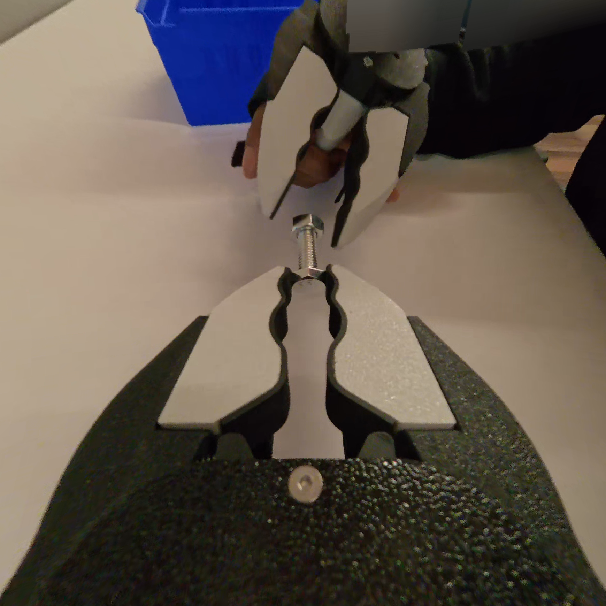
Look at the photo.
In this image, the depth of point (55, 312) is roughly 20.2 centimeters.
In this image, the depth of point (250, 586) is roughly 4.1 centimeters.
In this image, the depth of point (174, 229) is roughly 24.3 centimeters.
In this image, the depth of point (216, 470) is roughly 5.3 centimeters.
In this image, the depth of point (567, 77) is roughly 24.6 centimeters.
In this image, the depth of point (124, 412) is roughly 6.7 centimeters.
